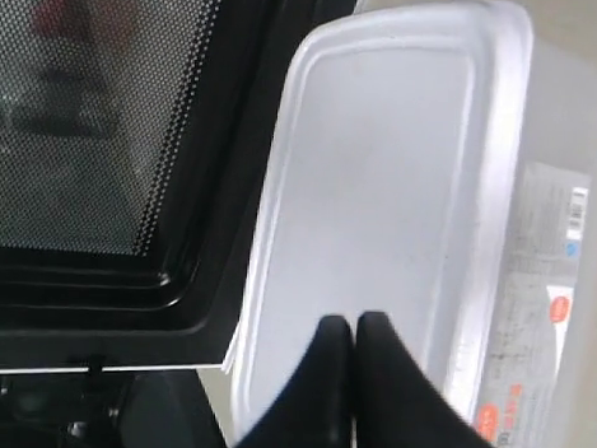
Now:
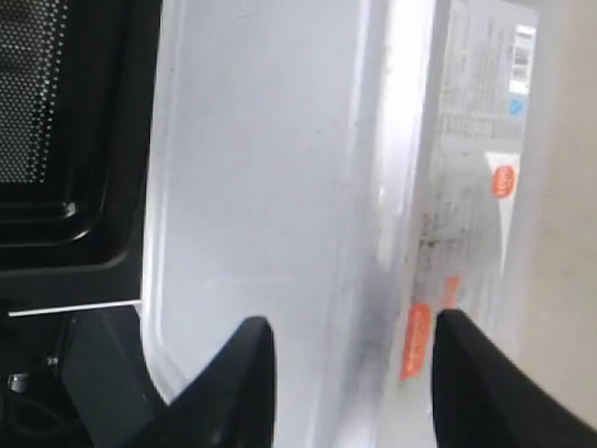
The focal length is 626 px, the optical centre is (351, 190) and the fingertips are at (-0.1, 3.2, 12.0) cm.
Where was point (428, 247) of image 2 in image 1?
[498, 360]
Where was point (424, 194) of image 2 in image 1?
[498, 317]
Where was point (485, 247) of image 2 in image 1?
[543, 362]
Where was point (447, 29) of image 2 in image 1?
[520, 195]
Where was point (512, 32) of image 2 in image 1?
[569, 193]
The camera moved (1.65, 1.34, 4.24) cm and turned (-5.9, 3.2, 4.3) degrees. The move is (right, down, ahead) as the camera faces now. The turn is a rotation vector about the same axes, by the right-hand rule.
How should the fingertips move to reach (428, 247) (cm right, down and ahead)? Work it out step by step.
Same point in image 1: (498, 360)
Lens distortion: small
Corrected for the turn = (498, 360) rotated by (5.9, -3.2, -4.3) degrees = (468, 281)
Parallax in x = 468 - 428 = 40 px
Pixels from centre = 468 - 351 = 117 px
Depth = (focal length × move right - pixels from centre × move ahead) / parallax = (626 × 1.65 - 117 × 4.24) / 40 = (1032.9 - 496.08) / 40 = 536.82 / 40 = 13.4 cm
Right of the camera = (x - centre x) × depth / focal length = (428 - 351) × 13.4 / 626 = 1.6 cm
Down from the camera = (y - centre y) × depth / focal length = (247 - 190) × 13.4 / 626 = 1.2 cm
Offset = (right, down, depth) - fingertips = (1.6, 1.2, 13.4) - (-0.1, 3.2, 12.0) = (1.7, -2.0, 1.4) cm
Would the fingertips close on that exact spot? no
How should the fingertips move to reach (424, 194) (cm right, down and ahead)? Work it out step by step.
Same point in image 1: (498, 317)
Lens distortion: small
Corrected for the turn = (498, 317) rotated by (5.9, -3.2, -4.3) degrees = (466, 240)
Parallax in y = 240 - 194 = 46 px
Pixels from centre = 240 - 190 = 50 px
Depth = (focal length × move down - pixels from centre × move ahead) / parallax = (626 × 1.34 - 50 × 4.24) / 46 = (838.84 - 212) / 46 = 626.84 / 46 = 13.6 cm
Right of the camera = (x - centre x) × depth / focal length = (424 - 351) × 13.6 / 626 = 1.6 cm
Down from the camera = (y - centre y) × depth / focal length = (194 - 190) × 13.6 / 626 = 0.1 cm
Offset = (right, down, depth) - fingertips = (1.6, 0.1, 13.6) - (-0.1, 3.2, 12.0) = (1.7, -3.1, 1.6) cm
Would the fingertips close on that exact spot? no
